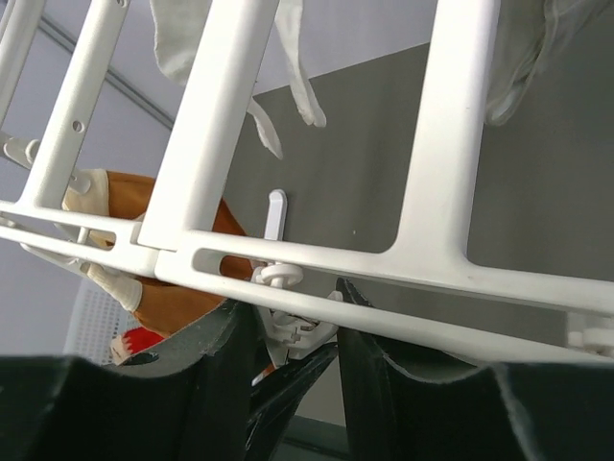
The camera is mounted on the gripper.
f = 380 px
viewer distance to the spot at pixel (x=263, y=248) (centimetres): 11
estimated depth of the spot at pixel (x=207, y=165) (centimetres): 13
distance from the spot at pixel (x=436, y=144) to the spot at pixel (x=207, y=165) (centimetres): 7
